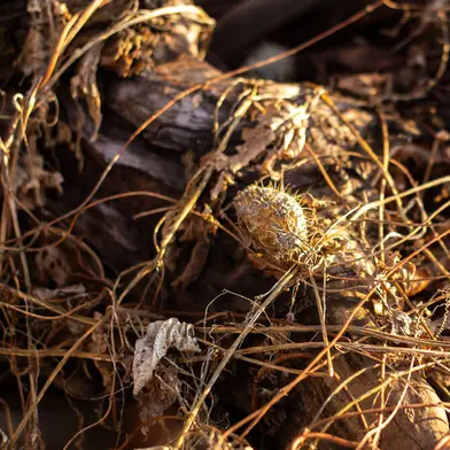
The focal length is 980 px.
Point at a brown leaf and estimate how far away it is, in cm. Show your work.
Location: (160, 348)
Endpoints: (133, 374), (189, 324)
Apparent size = √((189 - 133)² + (374 - 324)²) = 75 px
Actual size ≈ 3.3 cm
Depth = focal length × actual size / apparent size = 980 × 3.3 / 75 = 43.1 cm
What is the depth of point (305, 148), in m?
0.50
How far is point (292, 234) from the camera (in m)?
0.42
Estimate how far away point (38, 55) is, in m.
0.51
